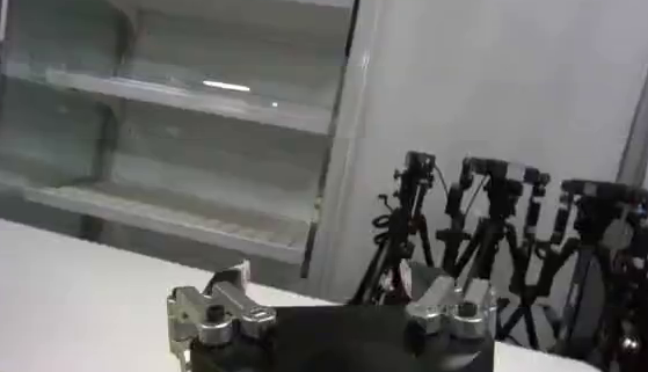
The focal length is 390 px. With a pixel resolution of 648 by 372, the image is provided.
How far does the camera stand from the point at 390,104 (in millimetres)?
1556

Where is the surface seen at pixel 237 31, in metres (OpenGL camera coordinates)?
(-0.327, 0.578, -1.443)

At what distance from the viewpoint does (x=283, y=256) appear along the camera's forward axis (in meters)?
1.05

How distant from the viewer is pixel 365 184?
155.6 centimetres

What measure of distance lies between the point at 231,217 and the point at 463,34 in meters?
1.13

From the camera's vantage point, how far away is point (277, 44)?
1442 mm

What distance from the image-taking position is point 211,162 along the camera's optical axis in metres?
1.46

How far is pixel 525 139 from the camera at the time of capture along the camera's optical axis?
152.0cm

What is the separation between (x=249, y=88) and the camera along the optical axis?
1461 millimetres

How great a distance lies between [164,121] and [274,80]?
458mm

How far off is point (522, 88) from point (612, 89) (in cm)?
33.0

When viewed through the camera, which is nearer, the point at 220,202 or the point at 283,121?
the point at 283,121

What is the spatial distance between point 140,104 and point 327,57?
2.466 ft

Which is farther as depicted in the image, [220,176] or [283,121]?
[220,176]

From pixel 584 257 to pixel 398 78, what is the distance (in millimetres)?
902

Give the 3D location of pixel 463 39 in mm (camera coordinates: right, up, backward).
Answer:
(547, 573, -1516)

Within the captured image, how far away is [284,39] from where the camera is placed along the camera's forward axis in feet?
4.68

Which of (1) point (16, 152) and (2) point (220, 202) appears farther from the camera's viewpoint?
(2) point (220, 202)

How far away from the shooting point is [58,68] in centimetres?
120.2

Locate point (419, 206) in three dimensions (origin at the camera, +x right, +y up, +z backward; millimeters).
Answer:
(251, -55, -1016)

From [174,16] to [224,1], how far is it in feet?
1.16
